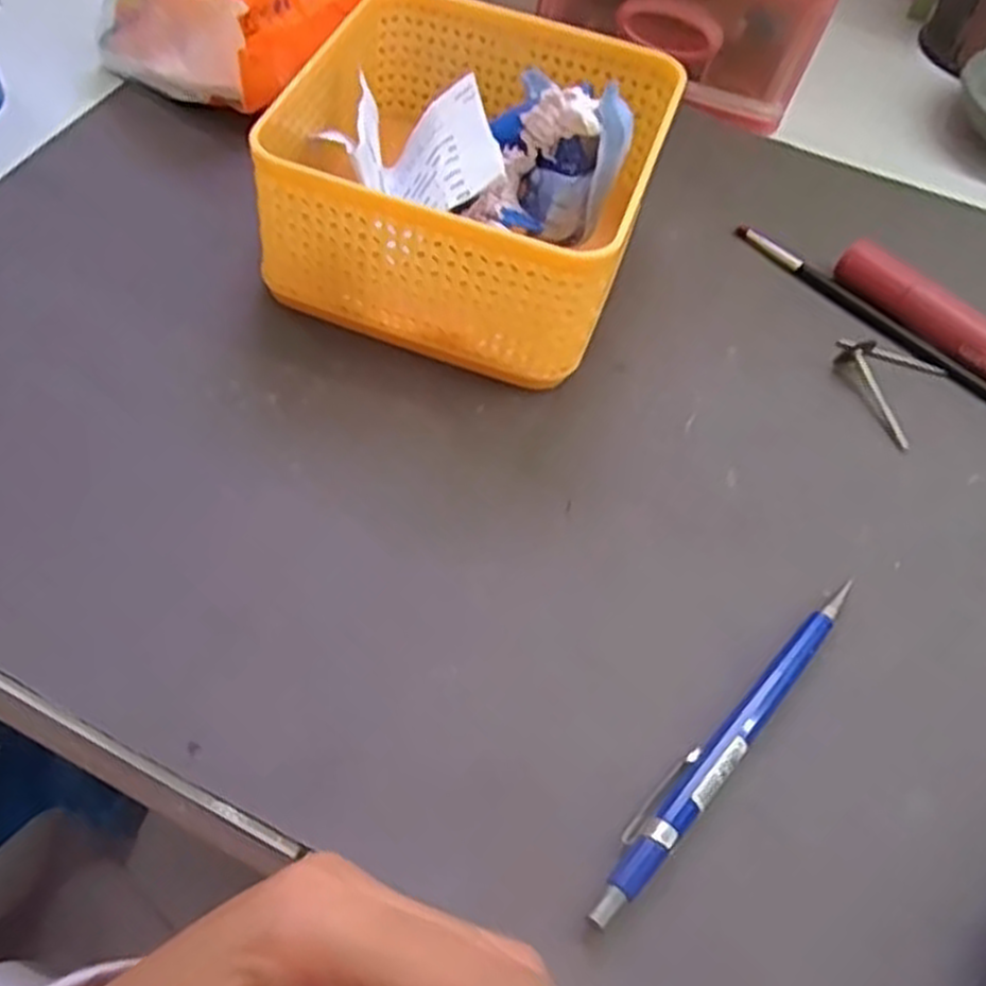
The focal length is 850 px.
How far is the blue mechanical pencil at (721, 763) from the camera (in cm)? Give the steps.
Edge pixels: (851, 582), (588, 917)
Real size across the line of sight: about 12.3 cm
Size in pixels = sqrt((851 - 588)^2 + (917 - 582)^2) = 426 px
Distance = focal length * real size / size in pixels = 850 * 12.3 / 426 = 24.5 cm
